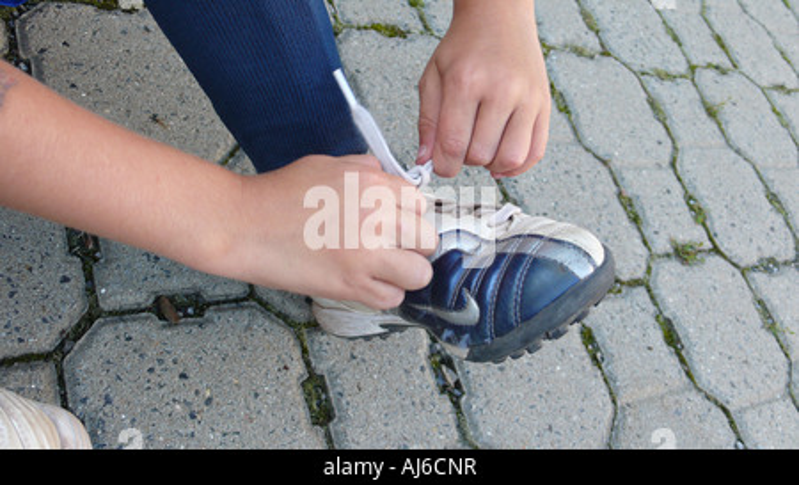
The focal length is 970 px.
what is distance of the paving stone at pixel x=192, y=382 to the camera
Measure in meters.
0.741 meters

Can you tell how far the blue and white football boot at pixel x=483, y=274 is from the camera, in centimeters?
67.6 centimeters

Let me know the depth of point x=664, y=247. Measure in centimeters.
94.6 centimeters

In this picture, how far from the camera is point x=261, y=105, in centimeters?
65.2 centimeters

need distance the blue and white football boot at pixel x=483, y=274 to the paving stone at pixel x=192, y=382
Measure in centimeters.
24.1 centimeters

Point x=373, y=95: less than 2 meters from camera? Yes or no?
yes

